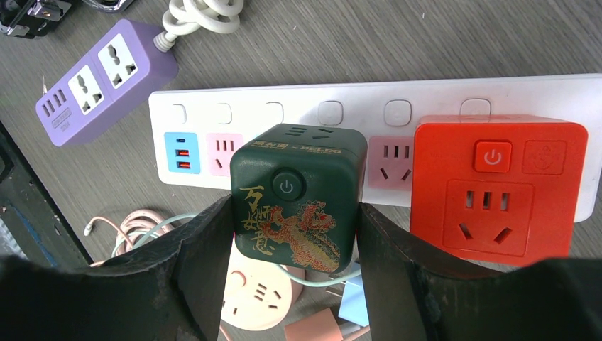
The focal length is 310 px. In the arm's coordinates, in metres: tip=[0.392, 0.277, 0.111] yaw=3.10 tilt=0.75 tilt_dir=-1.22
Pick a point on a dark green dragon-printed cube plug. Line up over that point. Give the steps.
Dark green dragon-printed cube plug: at (297, 167)
Spot straight below the gripper: (296, 206)
Offset right in the picture ≈ 0.007 m
Offset up in the picture ≈ 0.022 m
Picture right, in the arm's axes = (cos(yaw), sin(yaw)) = (cos(3.10), sin(3.10)) = (-0.999, 0.042)
Picture up, in the arm's axes = (-sin(yaw), cos(yaw)) = (-0.042, -0.999)
Move = offset right × picture right + offset up × picture up = 0.007 × (-0.999, 0.042) + 0.022 × (-0.042, -0.999) = (-0.008, -0.022) m
Goal = tip + move = (0.392, 0.277) + (-0.008, -0.022) = (0.384, 0.255) m
Distance to move = √((-0.008)² + (-0.022)²) = 0.023 m
Already lined up (within 0.02 m)? 0.023 ≥ 0.02, so no
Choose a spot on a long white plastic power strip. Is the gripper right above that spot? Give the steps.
Long white plastic power strip: at (379, 109)
Spot straight below the gripper: (296, 206)
Offset right in the picture ≈ 0.030 m
Offset up in the picture ≈ 0.046 m
Picture right, in the arm's axes = (cos(yaw), sin(yaw)) = (cos(3.10), sin(3.10)) = (-0.999, 0.042)
Picture up, in the arm's axes = (-sin(yaw), cos(yaw)) = (-0.042, -0.999)
Move = offset right × picture right + offset up × picture up = 0.030 × (-0.999, 0.042) + 0.046 × (-0.042, -0.999) = (-0.032, -0.045) m
Goal = tip + move = (0.392, 0.277) + (-0.032, -0.045) = (0.360, 0.232) m
Distance to move = √((-0.032)² + (-0.045)²) = 0.055 m
Lined up (within 0.02 m)? 0.055 ≥ 0.02, so no
